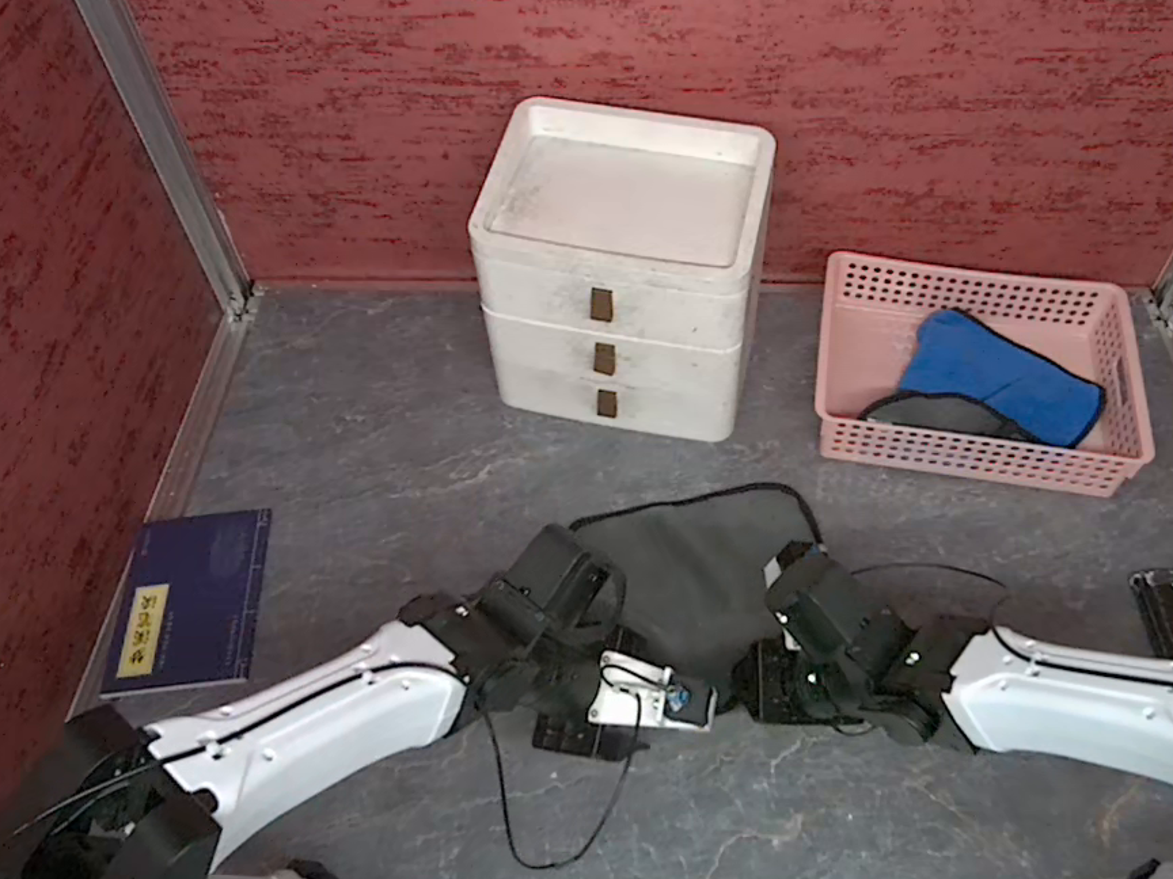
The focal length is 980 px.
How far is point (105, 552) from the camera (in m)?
0.998
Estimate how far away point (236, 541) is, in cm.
99.5
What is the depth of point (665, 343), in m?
0.974
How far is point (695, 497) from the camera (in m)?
1.045
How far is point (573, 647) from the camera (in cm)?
73.4
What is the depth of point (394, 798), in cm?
84.6
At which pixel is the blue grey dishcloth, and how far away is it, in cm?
(963, 373), 114.1 cm
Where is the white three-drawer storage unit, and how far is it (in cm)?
(619, 248), 92.7 cm
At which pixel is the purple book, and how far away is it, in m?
(193, 619), 0.938 m
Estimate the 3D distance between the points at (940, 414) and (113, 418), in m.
0.876
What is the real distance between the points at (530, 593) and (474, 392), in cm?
48.6
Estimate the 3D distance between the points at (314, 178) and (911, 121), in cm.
68.4
